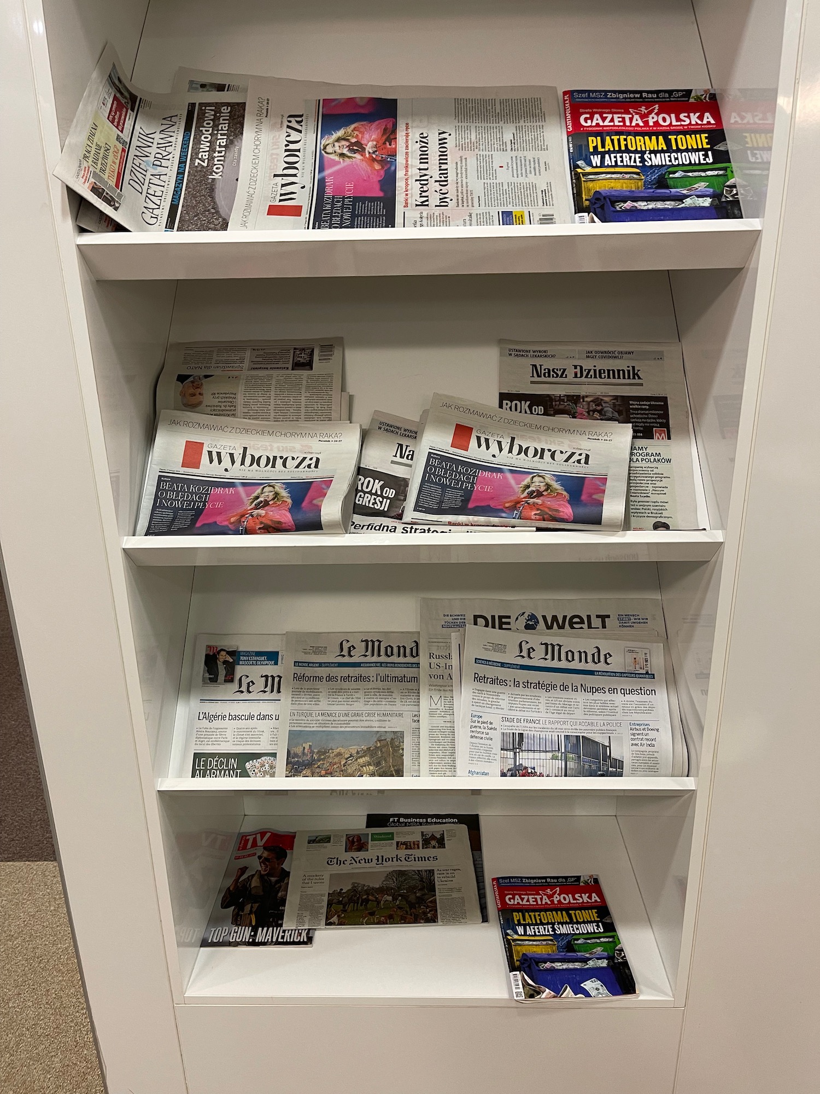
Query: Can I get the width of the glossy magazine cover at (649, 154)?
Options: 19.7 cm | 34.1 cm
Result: 19.7 cm
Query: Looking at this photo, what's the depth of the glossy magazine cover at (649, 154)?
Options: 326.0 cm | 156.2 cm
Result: 156.2 cm
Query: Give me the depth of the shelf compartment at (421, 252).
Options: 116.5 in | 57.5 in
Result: 57.5 in
